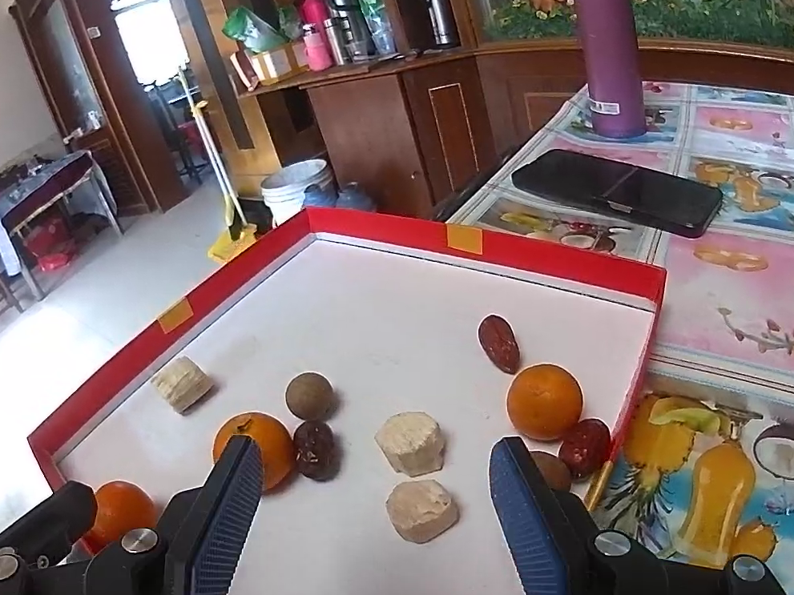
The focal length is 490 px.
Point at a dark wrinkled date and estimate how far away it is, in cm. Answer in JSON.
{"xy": [315, 451], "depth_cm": 20.0}
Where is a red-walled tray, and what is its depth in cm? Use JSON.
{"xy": [583, 261], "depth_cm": 25.1}
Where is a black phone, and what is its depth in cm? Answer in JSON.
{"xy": [615, 193], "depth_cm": 33.3}
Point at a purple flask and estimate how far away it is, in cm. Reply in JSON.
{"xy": [607, 41], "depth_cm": 39.8}
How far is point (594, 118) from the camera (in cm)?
47.1
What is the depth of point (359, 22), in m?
1.57
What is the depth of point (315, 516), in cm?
19.1
